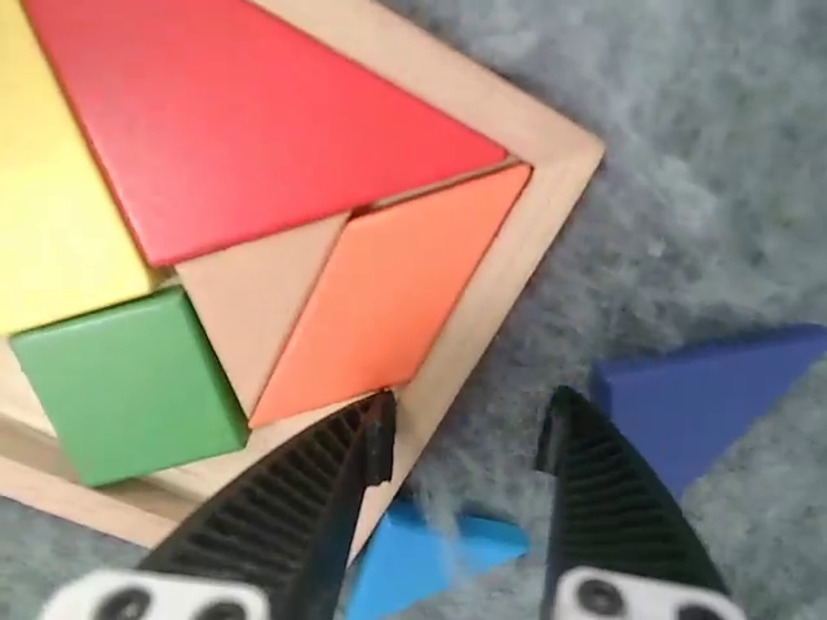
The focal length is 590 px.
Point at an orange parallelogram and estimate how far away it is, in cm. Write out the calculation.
Location: (399, 289)
Endpoints: (328, 260), (441, 327)
Size in the image = sqrt((441 - 328)^2 + (327 - 260)^2) = 131 px
Physical size ≈ 2.6 cm
Distance from the camera = focal length * physical size / size in the image = 590 * 2.6 / 131 = 11.7 cm
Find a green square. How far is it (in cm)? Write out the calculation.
Location: (123, 381)
Endpoints: (47, 415), (219, 363)
Size in the image = sqrt((219 - 47)^2 + (415 - 363)^2) = 180 px
Physical size ≈ 3.8 cm
Distance from the camera = focal length * physical size / size in the image = 590 * 3.8 / 180 = 12.5 cm
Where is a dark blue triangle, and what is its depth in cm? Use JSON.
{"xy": [698, 394], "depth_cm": 11.9}
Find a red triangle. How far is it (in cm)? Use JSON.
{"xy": [246, 115], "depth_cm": 10.3}
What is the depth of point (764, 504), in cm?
13.8
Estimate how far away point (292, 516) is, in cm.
8.7
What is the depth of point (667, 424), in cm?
12.1
